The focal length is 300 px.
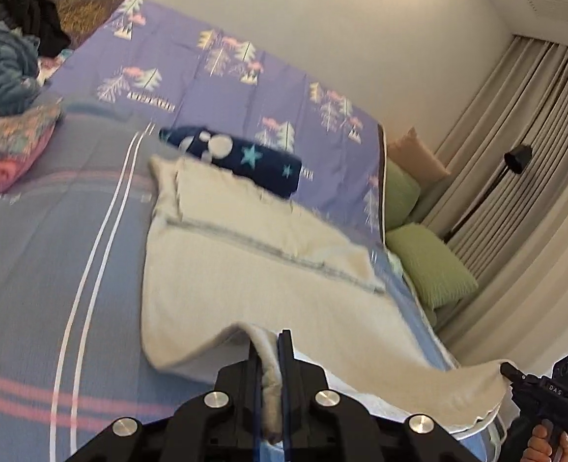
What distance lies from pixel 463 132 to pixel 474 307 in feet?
3.738

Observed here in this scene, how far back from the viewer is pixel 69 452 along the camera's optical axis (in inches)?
3.89

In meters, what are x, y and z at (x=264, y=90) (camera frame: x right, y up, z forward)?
(-0.079, 0.615, 1.222)

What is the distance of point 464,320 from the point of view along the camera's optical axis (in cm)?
129.5

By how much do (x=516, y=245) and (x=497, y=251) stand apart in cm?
11.1

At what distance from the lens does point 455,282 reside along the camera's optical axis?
47.03 inches

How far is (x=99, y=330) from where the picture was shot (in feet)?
0.588

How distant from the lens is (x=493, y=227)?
1.301 metres

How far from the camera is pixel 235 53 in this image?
47.20 inches

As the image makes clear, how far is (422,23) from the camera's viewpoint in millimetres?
1392

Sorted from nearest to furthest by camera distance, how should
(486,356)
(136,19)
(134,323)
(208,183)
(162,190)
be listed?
1. (134,323)
2. (162,190)
3. (208,183)
4. (136,19)
5. (486,356)

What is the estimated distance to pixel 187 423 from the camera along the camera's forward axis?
0.060m

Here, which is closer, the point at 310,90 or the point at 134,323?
the point at 134,323

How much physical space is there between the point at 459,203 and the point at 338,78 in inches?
39.04

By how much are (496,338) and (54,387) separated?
62.26 inches

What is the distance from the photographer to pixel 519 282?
1.120 metres

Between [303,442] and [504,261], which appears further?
[504,261]

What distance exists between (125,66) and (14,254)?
1.011 m

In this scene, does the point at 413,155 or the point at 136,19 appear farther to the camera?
the point at 413,155

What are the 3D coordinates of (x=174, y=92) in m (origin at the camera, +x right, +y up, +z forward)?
(-0.383, 0.508, 0.961)

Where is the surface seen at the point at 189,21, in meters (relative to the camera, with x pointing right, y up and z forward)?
(-0.414, 0.980, 1.104)

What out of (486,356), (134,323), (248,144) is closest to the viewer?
(134,323)
